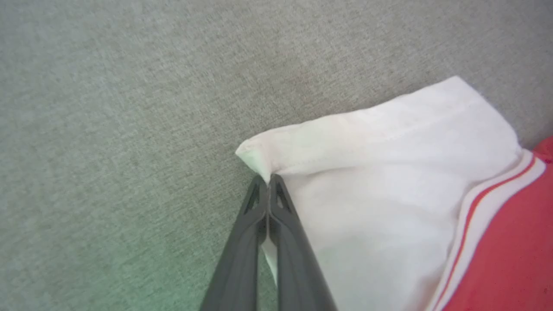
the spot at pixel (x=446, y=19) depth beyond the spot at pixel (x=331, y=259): 3.5 cm
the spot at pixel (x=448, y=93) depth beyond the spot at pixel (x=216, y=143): 2.1 cm
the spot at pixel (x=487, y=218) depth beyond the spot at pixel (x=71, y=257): 2.6 cm
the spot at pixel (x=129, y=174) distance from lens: 9.3 cm
